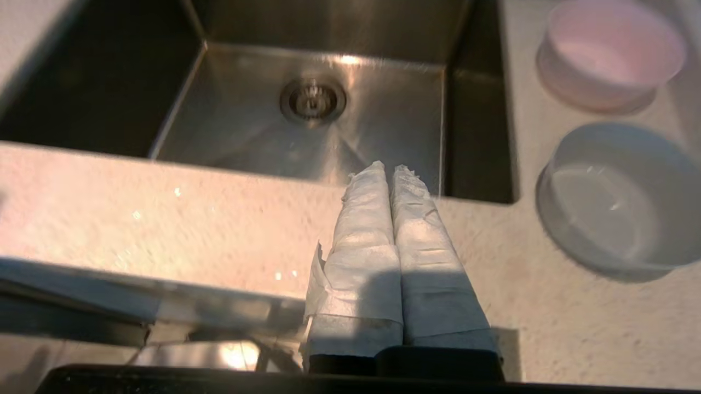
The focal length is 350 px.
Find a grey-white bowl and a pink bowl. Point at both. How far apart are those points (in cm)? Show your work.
Grey-white bowl: at (619, 200), depth ≈ 30.1 cm
Pink bowl: at (610, 52), depth ≈ 37.4 cm
Gap across the image ≈ 16.5 cm
Depth gap = 37.4 - 30.1 = 7.3 cm
Distance = √(gap across the image² + depth gap²) = √(16.5² + 7.3²) = 18.0 cm
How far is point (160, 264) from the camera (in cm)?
26.3
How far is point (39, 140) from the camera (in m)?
0.390
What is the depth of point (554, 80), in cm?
34.6
